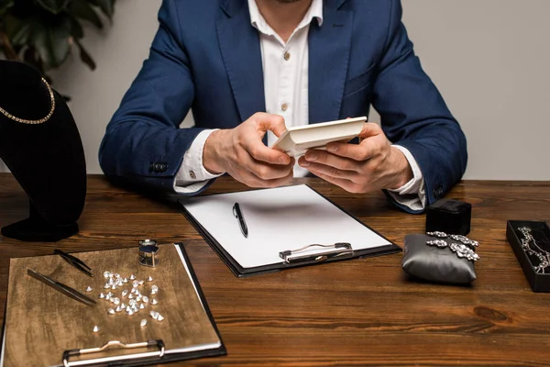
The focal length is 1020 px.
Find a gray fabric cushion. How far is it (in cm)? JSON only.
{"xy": [435, 261], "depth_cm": 135.3}
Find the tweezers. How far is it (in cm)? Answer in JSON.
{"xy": [61, 287], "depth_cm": 131.1}
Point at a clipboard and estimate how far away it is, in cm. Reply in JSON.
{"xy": [284, 250], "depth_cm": 144.7}
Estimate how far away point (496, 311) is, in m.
1.296
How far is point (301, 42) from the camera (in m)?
2.083
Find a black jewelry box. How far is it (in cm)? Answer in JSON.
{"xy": [449, 216], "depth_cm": 151.6}
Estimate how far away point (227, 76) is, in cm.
201.4
